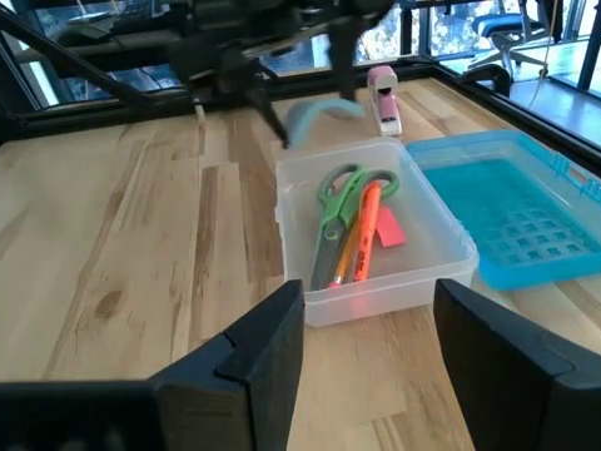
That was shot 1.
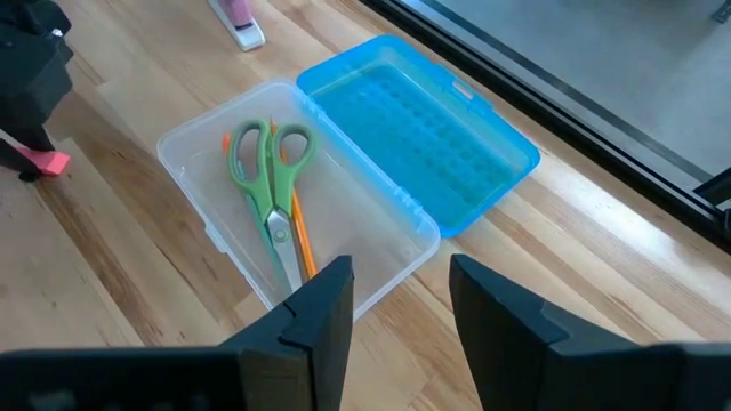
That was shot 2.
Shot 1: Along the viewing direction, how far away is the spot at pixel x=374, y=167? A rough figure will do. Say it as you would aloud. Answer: Forty-two centimetres
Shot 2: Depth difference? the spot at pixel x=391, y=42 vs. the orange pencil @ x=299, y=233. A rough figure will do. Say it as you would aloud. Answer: Ten centimetres
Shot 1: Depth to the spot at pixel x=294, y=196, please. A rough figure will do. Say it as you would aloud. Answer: Forty-three centimetres
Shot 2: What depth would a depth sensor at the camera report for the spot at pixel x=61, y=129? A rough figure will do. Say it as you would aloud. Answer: Thirty-four centimetres
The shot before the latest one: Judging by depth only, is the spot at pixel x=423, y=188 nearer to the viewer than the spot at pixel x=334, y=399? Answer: No
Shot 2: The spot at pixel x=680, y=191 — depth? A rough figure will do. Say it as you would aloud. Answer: Thirty-six centimetres
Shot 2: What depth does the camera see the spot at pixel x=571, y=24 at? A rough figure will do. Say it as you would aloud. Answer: Two hundred eight centimetres
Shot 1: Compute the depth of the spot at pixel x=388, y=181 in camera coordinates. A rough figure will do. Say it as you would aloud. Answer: Forty centimetres
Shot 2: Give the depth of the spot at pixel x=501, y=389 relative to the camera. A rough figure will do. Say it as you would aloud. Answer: Seven centimetres
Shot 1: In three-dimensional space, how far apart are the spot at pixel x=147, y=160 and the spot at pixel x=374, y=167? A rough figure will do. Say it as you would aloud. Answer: Thirty-one centimetres
